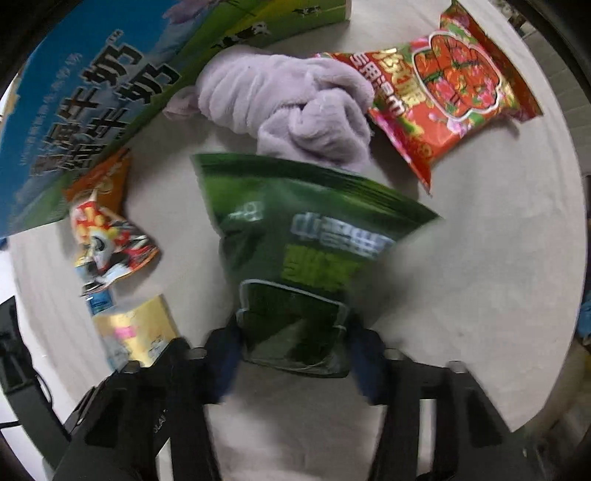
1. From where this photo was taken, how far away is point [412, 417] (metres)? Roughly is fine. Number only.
0.05
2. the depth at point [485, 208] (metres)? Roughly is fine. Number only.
0.10
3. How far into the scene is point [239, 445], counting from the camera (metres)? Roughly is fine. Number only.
0.13
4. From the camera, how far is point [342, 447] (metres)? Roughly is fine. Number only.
0.12
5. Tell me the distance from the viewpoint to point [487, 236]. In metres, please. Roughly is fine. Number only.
0.10
